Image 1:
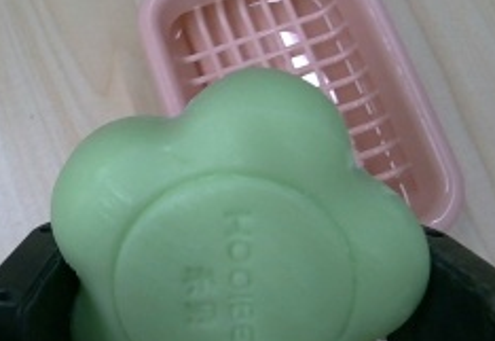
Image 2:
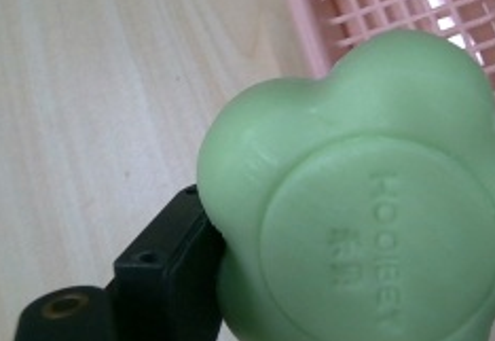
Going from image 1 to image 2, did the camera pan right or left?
Left.
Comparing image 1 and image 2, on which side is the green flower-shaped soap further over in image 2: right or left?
Right.
